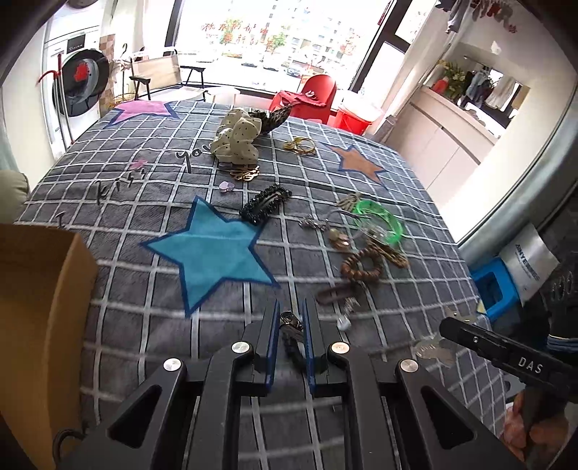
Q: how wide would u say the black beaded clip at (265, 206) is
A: Roughly 30 mm.
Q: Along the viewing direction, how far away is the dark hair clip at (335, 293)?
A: Roughly 214 mm.
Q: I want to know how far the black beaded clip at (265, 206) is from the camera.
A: Roughly 252 mm.
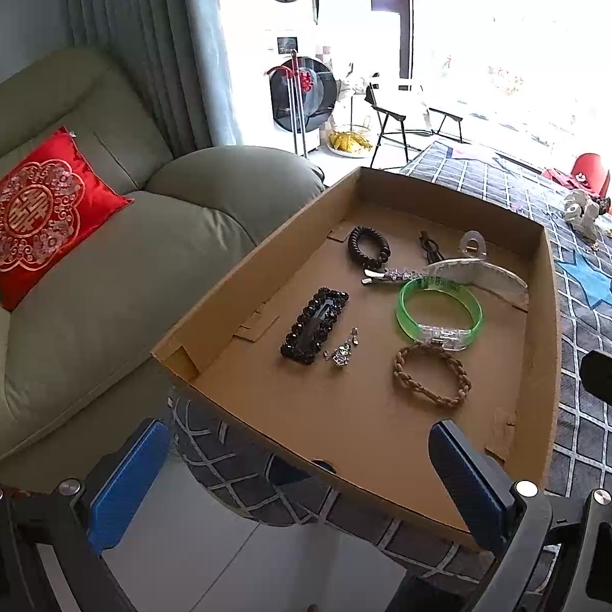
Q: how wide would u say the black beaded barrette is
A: Roughly 30 mm.
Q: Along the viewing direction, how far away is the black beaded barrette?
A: Roughly 246 mm.
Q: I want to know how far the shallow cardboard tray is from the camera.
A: Roughly 192 mm.
